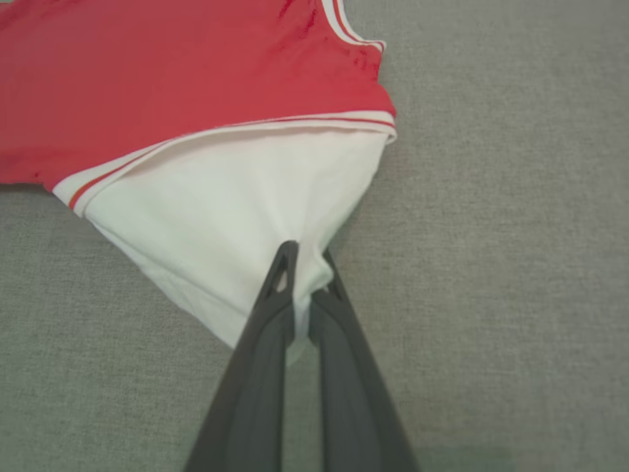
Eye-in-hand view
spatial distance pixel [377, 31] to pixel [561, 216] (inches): 6
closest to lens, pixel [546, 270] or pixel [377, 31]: pixel [546, 270]
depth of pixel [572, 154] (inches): 7
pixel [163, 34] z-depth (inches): 8
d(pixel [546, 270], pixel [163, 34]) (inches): 10
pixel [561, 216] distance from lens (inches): 6
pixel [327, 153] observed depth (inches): 6
